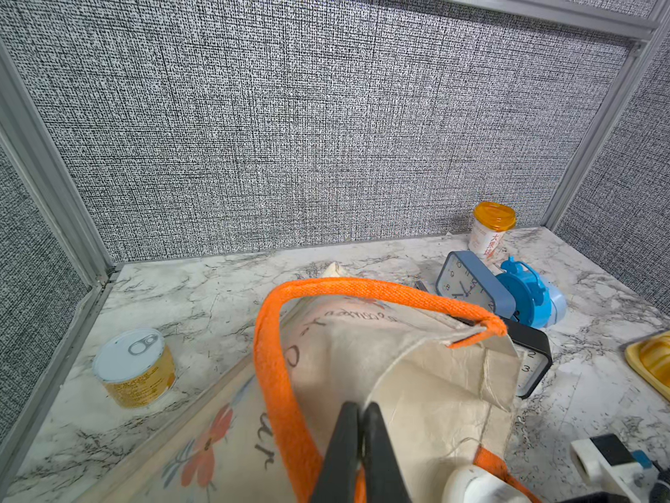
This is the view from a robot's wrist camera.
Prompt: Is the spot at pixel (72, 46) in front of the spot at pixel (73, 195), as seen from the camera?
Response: Yes

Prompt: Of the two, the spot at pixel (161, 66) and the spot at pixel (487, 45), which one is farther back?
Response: spot at pixel (487, 45)

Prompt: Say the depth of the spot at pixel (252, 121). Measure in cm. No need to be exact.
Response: 53

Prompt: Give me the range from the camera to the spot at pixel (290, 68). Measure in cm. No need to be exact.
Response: 50

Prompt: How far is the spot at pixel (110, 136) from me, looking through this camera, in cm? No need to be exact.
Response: 50

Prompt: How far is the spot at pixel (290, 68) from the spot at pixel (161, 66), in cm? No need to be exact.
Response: 20

